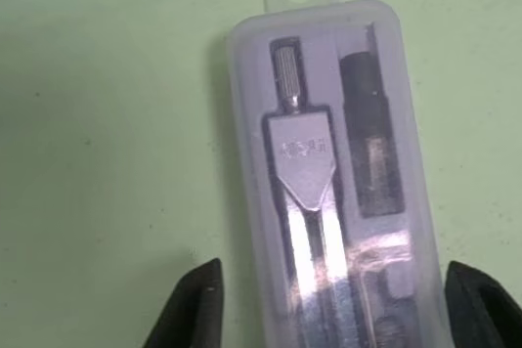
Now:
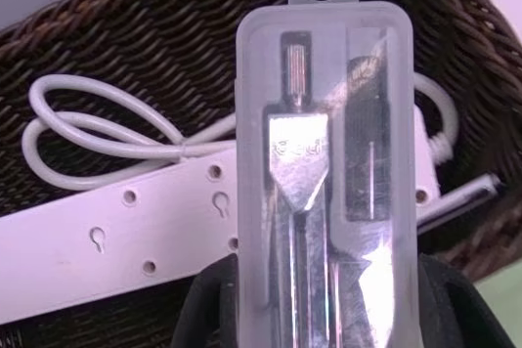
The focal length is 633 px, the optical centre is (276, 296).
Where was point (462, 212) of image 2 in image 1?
out of view
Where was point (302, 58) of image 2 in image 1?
moved
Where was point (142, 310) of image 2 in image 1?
out of view
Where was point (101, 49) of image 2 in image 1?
out of view
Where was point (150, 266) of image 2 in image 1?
out of view
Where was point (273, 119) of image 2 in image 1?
moved
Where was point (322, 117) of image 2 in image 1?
moved
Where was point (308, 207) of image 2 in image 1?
moved
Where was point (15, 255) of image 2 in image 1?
out of view
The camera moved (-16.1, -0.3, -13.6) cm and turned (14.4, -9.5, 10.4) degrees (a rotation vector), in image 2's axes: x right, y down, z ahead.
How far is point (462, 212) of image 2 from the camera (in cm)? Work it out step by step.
Same point in image 1: out of view, so can't triangulate
Estimated depth ≈ 25.3 cm
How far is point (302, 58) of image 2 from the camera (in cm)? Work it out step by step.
Same point in image 1: it moved, so can't triangulate
Estimated depth ≈ 12.2 cm
